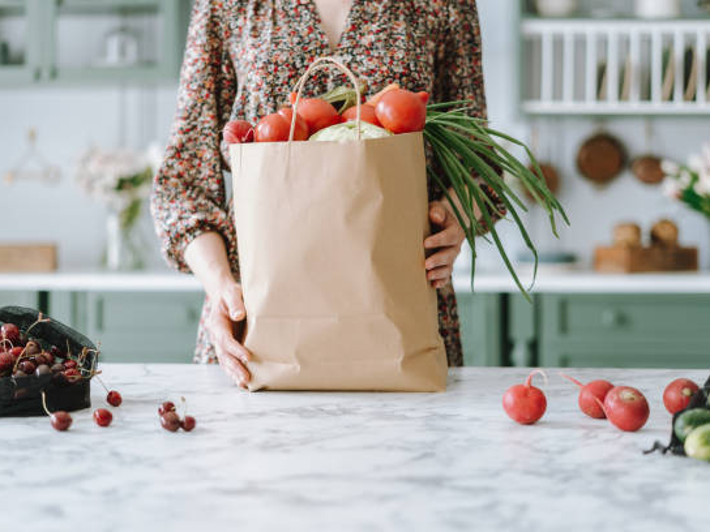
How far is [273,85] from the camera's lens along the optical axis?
1.20m

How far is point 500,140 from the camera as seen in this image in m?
2.87

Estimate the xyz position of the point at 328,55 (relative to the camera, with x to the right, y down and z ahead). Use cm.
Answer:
(-4, -32, 119)

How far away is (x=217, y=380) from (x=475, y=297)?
165cm

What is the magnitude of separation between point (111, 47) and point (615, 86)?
1895 millimetres

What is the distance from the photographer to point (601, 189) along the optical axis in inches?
122

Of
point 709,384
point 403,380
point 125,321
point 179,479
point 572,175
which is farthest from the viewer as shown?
point 572,175

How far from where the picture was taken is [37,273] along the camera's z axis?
2817 millimetres

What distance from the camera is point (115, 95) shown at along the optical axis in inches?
125

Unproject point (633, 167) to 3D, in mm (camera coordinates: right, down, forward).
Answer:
(1105, -391, 3087)

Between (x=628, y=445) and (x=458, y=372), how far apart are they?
42 centimetres

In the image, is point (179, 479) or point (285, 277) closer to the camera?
point (179, 479)

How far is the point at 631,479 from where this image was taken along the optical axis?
60 cm

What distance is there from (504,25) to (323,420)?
8.64 ft

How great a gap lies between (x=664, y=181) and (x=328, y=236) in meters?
2.55

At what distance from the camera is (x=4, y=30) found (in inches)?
124

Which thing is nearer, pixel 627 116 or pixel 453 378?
pixel 453 378

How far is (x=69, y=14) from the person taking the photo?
3063 millimetres

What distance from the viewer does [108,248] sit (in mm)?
3030

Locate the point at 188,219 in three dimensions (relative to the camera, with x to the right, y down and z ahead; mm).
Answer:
(-242, -67, 1124)

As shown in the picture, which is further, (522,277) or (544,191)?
(522,277)

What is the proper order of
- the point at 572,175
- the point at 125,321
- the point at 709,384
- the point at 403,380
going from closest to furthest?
the point at 709,384 < the point at 403,380 < the point at 125,321 < the point at 572,175

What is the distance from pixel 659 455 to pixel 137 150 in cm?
284
